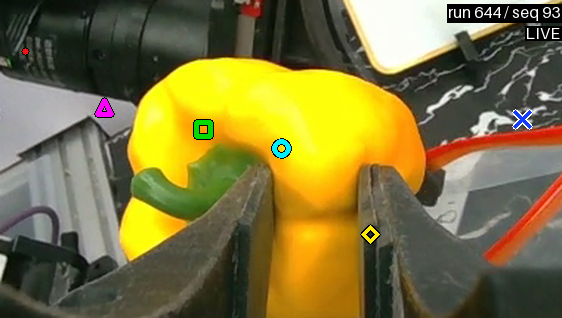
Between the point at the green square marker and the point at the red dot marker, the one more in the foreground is the point at the green square marker.
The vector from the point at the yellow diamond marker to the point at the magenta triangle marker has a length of 73.0cm.
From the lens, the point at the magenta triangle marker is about 79.8cm away.
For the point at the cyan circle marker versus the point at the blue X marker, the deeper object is the point at the blue X marker.
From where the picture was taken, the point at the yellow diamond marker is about 10.8cm away.
